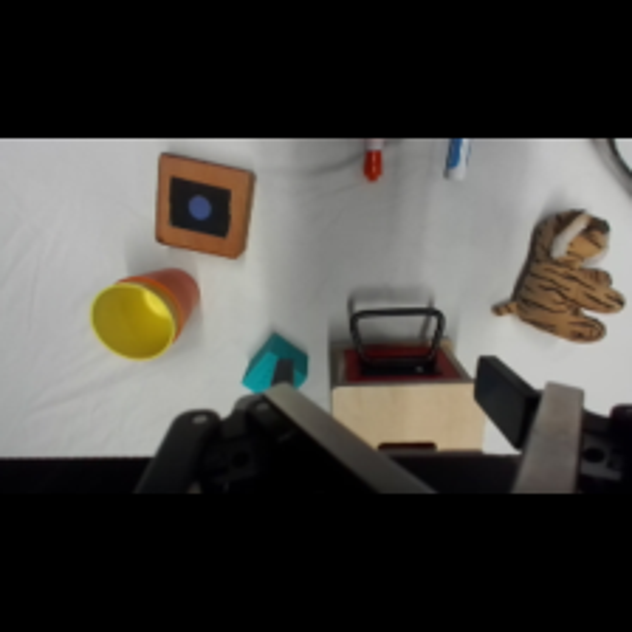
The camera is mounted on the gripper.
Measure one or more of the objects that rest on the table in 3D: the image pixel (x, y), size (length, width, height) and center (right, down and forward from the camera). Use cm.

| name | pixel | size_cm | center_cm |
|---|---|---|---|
| tiger plush toy | [560, 280] | [12.2, 9.1, 7.2] | [27.4, -4.3, 37.0] |

